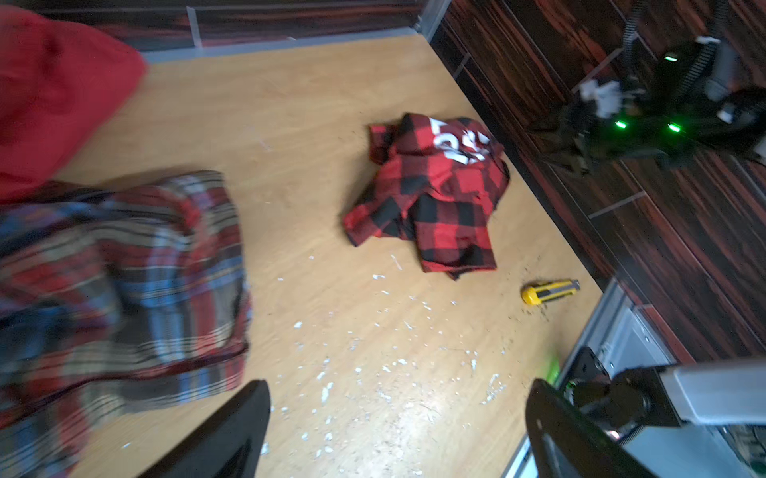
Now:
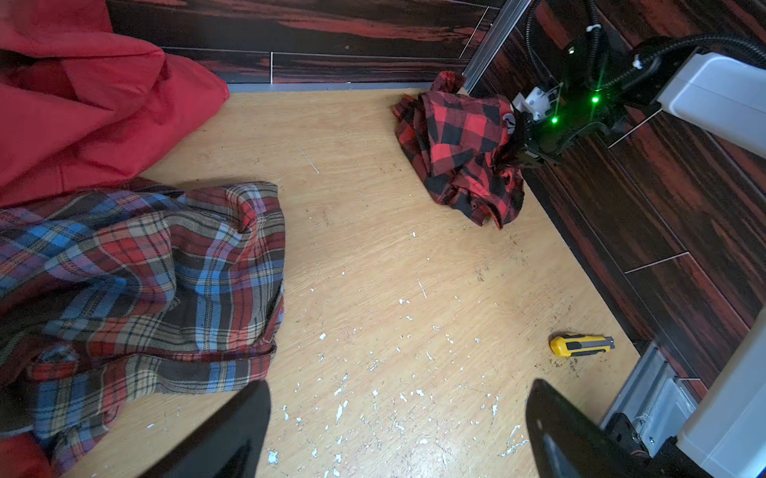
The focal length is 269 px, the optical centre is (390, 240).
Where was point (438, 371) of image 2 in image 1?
[418, 338]
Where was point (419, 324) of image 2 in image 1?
[396, 296]
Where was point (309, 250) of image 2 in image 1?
[272, 238]
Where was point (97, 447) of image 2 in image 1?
[73, 475]
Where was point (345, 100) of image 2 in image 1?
[291, 62]
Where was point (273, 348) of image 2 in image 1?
[246, 346]
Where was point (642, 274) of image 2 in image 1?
[604, 217]
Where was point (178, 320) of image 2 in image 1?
[132, 338]
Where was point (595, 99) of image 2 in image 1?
moved
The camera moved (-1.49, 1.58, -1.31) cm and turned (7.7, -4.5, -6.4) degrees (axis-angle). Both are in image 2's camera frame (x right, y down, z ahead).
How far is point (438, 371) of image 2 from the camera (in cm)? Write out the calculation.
Match in image 1: (418, 338)
Lens distortion: small, but non-square pixels can throw off triangulation
Depth by eye ≈ 36.5 cm
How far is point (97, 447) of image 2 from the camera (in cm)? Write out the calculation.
Match in image 1: (73, 475)
Lens distortion: small, but non-square pixels can throw off triangulation
Depth by eye ≈ 22.7 cm
